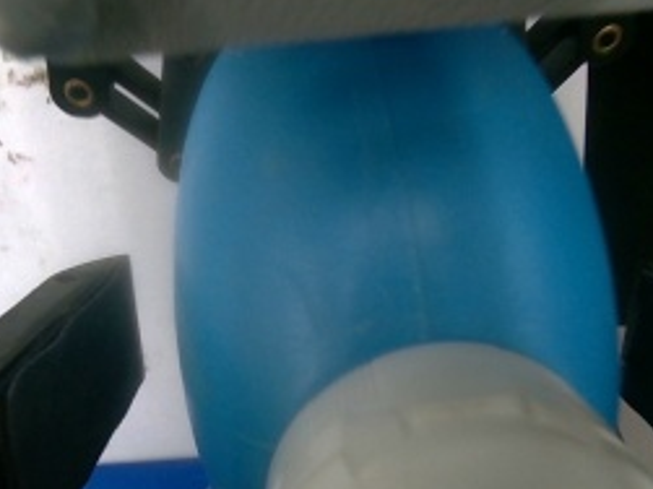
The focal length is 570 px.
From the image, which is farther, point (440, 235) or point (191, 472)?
point (191, 472)

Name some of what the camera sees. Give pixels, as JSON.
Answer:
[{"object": "cap", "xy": [474, 487]}]

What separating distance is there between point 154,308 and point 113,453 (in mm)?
94

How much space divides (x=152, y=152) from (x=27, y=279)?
9.2 centimetres

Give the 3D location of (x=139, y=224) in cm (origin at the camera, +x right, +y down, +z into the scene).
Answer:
(-8.9, -0.9, 26.7)

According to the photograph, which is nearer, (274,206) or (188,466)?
(274,206)

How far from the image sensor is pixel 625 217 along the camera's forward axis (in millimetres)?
375

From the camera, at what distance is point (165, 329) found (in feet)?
0.928

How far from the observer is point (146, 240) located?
0.884ft

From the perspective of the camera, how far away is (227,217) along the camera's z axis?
0.079m

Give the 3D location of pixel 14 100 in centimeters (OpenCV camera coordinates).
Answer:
(-13.8, -6.4, 25.0)

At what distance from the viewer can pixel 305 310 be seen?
0.242ft

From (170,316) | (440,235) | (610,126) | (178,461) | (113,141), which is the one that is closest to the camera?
(440,235)

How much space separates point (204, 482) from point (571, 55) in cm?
26.2

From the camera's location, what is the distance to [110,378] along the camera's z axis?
0.087m

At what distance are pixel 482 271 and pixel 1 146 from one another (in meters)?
0.252

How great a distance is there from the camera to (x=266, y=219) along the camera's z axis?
3.02 inches

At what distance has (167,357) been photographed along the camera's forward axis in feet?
0.945
